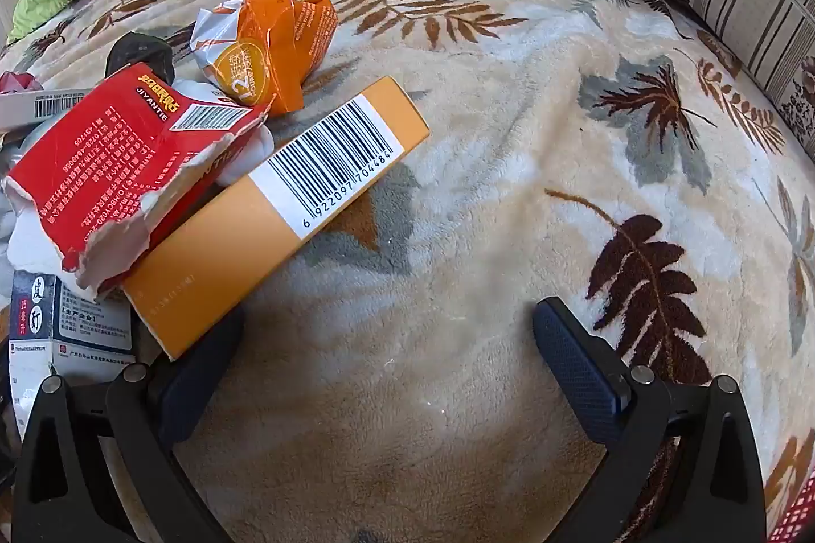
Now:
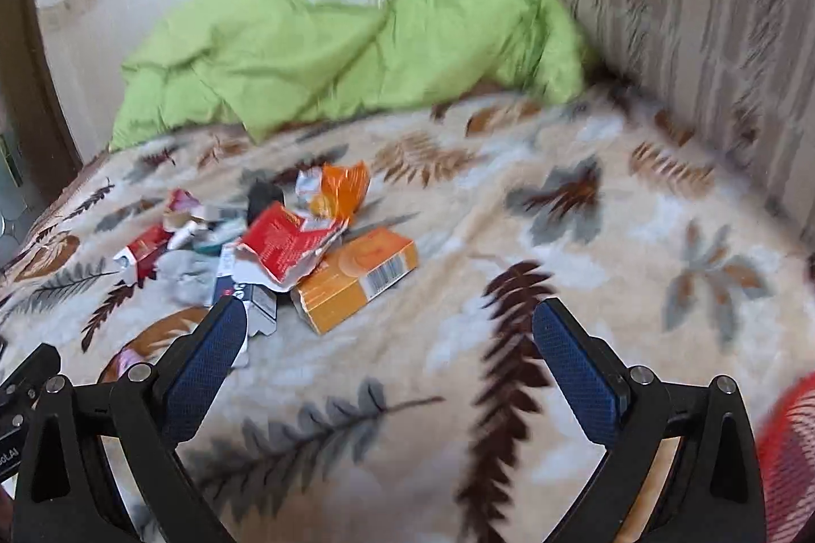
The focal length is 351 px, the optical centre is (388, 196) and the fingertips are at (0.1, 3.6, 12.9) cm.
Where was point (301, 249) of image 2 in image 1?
[151, 181]
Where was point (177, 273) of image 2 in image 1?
out of view
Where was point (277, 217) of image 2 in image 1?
[119, 100]
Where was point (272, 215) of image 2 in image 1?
[109, 96]
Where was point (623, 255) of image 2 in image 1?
[742, 221]
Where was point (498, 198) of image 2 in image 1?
[573, 83]
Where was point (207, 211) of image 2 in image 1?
[10, 108]
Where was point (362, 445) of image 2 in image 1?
out of view
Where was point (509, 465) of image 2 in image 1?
out of view
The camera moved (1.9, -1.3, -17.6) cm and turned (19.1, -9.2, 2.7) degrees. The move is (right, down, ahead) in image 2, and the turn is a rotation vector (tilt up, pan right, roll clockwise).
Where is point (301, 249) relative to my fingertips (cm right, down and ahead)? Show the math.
Same point in image 1: (151, 181)
Lens distortion: too large to triangulate
Depth ≈ 26.5 cm
Right of the camera ≈ -6.8 cm
Down from the camera ≈ 4.1 cm
From the fingertips = (right, down, depth) - fingertips = (-6.8, 4.1, 26.5) - (0.1, 3.6, 12.9) = (-6.9, 0.5, 13.6) cm
Is that point where the fingertips would close? no
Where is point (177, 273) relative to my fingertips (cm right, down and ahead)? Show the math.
Same point in image 1: out of view, so can't triangulate
Depth ≈ 25.8 cm
Right of the camera ≈ -18.2 cm
Down from the camera ≈ 6.6 cm
From the fingertips = (right, down, depth) - fingertips = (-18.2, 6.6, 25.8) - (0.1, 3.6, 12.9) = (-18.3, 3.0, 12.9) cm
Is that point where the fingertips would close? no
